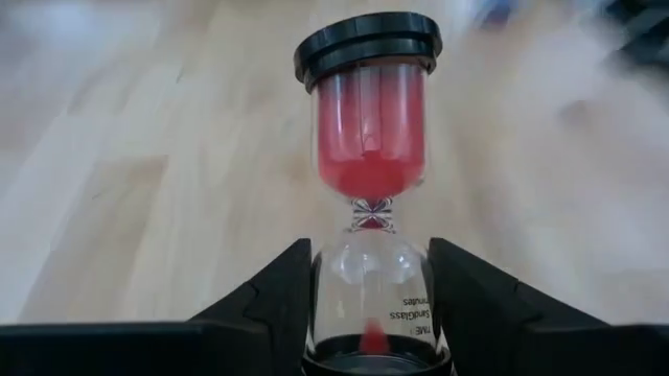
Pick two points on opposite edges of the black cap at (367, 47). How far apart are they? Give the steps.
Real size ≈ 4.1 cm
Edge pixels: (294, 60), (439, 36)
Apparent size = sqrt((439 - 294)^2 + (60 - 36)^2) = 147 px
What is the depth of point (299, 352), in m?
0.083
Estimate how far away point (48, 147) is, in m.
0.220
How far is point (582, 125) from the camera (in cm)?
21.9
